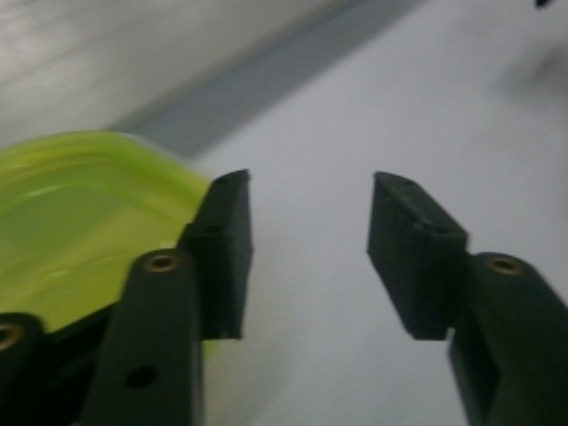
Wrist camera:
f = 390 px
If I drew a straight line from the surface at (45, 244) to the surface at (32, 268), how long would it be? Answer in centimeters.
I get 1.2 centimeters.
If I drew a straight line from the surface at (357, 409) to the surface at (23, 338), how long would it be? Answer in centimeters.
I get 12.9 centimeters.
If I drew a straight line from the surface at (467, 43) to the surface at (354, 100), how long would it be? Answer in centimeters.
I get 13.2 centimeters.
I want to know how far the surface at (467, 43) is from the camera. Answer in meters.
Roughly 0.311 meters from the viewpoint.
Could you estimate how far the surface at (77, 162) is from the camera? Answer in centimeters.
Looks like 18.8 centimeters.
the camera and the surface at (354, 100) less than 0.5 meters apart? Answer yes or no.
yes
